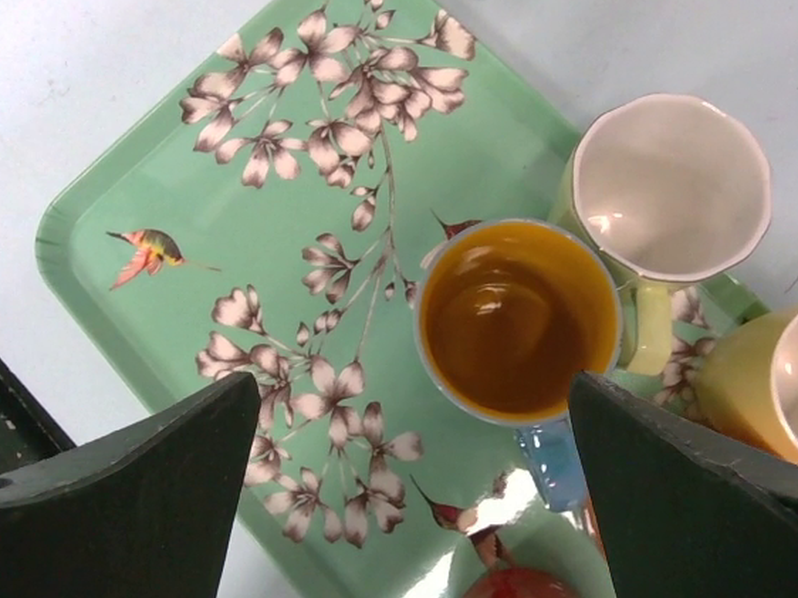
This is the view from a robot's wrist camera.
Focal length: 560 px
Looking at the image, is the mug @ [668, 178] situated on the gripper's left or right?

right

Give the along-axis distance from the fingertip plane to the mug @ [668, 178]. Answer in inches. Just the number.

6.1

Exercise: find the lateral displacement from the fingertips to the green floral tray @ [257, 227]. Answer in inches.

4.0 to the left

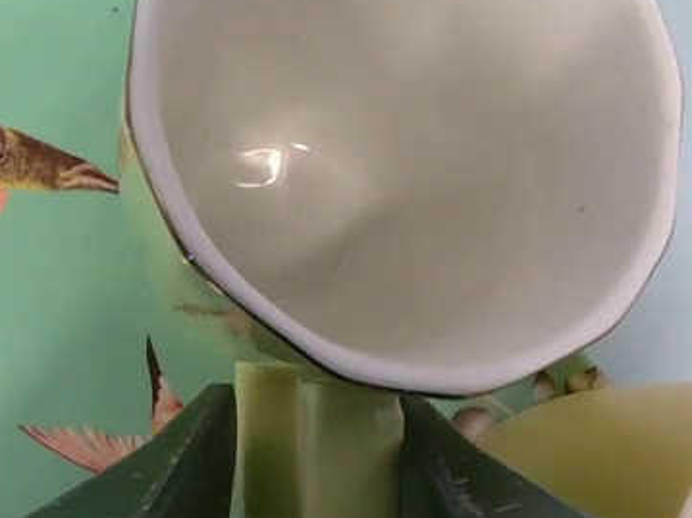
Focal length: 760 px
Looking at the image, is the mug @ [398, 149] situated on the gripper's left or right?

right

Give the along-axis distance from the fingertip plane to the mug @ [398, 149]. Answer in inches. Just the number.

2.1

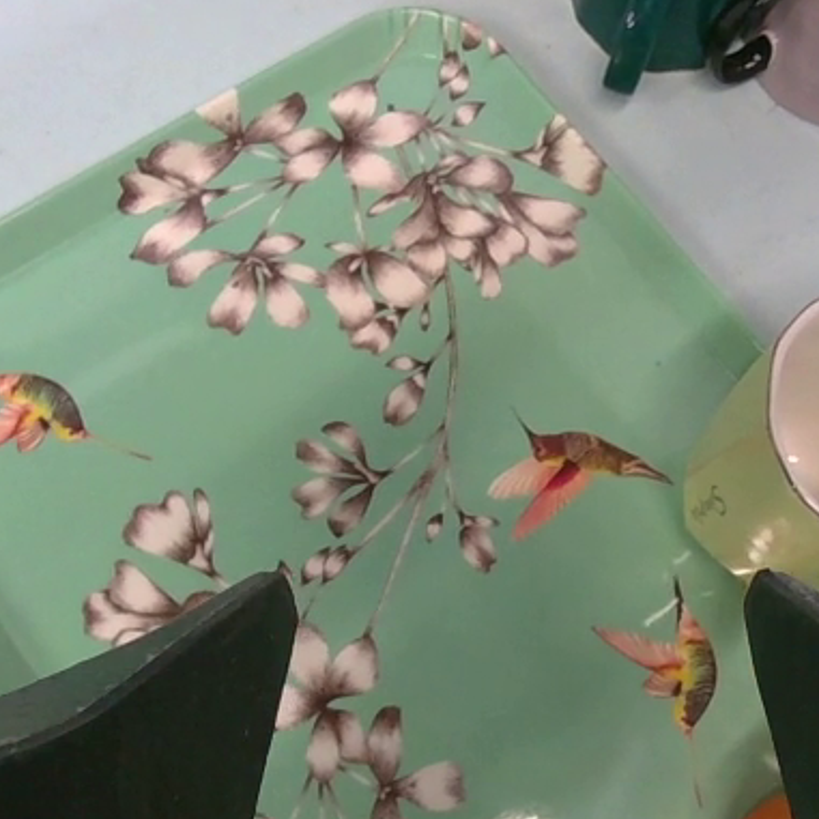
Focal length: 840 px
Looking at the image, is the handle @ [637, 50] situated on the gripper's left or right?

right

Give the along-axis distance from the fingertip plane to the handle @ [637, 50]. Answer in inches. Just the number.

10.9

